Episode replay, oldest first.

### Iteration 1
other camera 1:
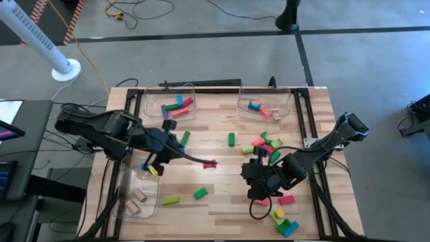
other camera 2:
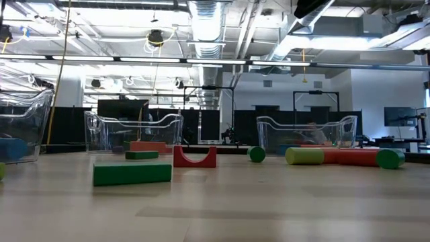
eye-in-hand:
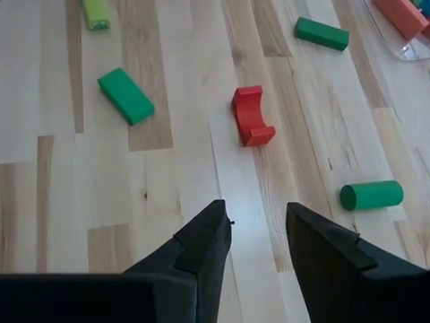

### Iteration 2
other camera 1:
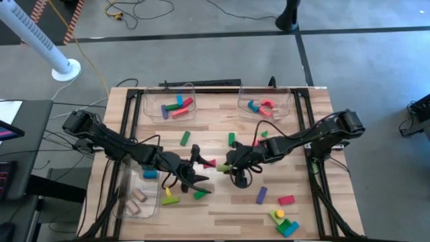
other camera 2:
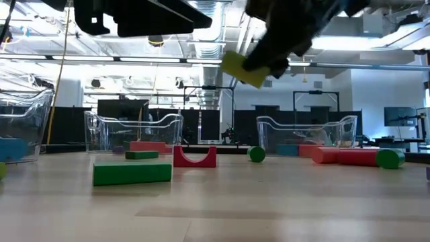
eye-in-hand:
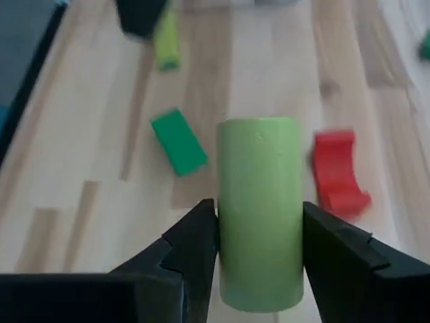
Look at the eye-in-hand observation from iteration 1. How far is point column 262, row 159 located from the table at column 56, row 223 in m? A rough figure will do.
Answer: 0.22 metres or so.
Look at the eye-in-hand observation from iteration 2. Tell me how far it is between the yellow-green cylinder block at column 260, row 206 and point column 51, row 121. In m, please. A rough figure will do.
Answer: About 0.30 metres, straight-line.
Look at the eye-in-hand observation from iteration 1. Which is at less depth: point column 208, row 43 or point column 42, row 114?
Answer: point column 42, row 114
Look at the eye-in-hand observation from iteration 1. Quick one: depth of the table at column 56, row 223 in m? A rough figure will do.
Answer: I'd estimate 0.28 metres.
